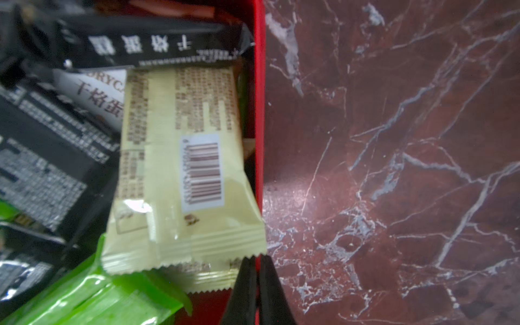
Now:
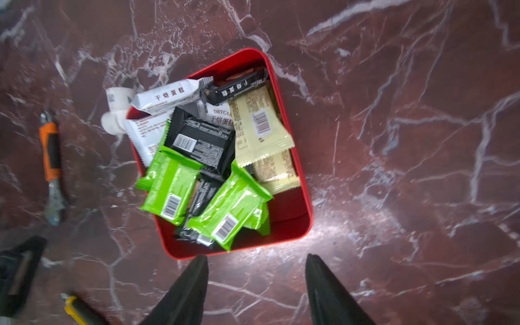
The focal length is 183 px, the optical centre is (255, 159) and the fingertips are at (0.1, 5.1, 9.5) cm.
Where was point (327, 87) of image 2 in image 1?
[332, 73]
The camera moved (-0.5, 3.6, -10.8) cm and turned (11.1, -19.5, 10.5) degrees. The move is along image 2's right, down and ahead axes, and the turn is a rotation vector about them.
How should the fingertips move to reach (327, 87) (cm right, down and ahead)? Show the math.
Match in image 1: (332, 73)
Lens distortion: small
With the camera's turn undone = (332, 73) rotated by (-11.1, 19.5, -10.5) degrees = (392, 80)
Shift in x = 392 − 327 = 65 px
Pixels from centre = 392 − 255 = 137 px
Depth = (focal length × move right − pixels from centre × move ahead) / shift = (183 × (-0.5) − 137 × (-10.8)) / 65 = (-91.5 − (-1479.6)) / 65 = 1388.1 / 65 = 21.4 cm
Right of the camera ≈ 8.5 cm
Down from the camera ≈ -7.8 cm
Offset = (right, down, depth) − fingertips = (8.5, -7.8, 21.4) − (0.1, 5.1, 9.5) = (8.4, -12.9, 11.9) cm
Between the fingers? no
